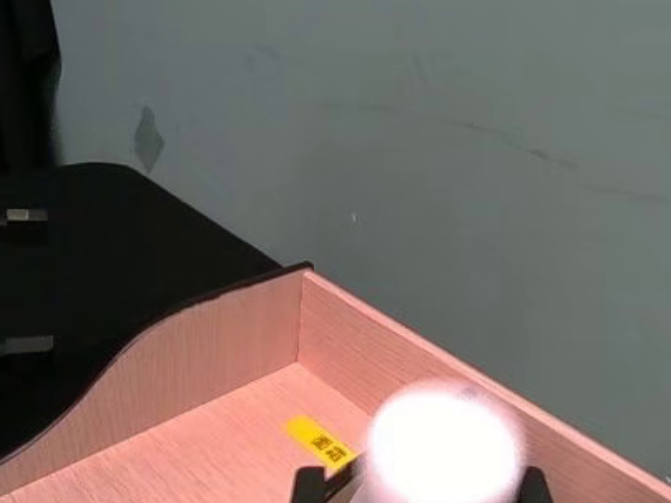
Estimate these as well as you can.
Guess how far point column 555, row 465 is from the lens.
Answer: Roughly 9 in.
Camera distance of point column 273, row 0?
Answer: Roughly 21 in.
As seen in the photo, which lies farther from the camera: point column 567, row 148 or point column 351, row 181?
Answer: Point column 351, row 181.
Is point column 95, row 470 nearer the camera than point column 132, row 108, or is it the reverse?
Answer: Point column 95, row 470.
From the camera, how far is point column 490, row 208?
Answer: Roughly 17 in.
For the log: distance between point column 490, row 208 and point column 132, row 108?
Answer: Roughly 20 in.
